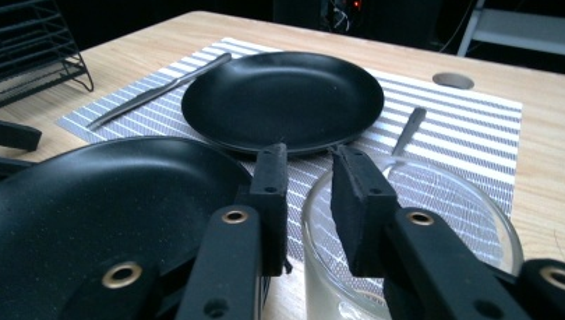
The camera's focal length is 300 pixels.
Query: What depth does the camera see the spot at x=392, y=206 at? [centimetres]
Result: 7.2
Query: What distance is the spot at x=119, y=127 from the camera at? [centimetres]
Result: 33.2
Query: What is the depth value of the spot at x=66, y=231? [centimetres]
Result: 20.9
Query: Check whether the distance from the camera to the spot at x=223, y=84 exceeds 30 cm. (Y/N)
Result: Y
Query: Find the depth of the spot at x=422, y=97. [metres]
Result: 0.356
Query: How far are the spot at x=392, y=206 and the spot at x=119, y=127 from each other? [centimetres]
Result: 33.4
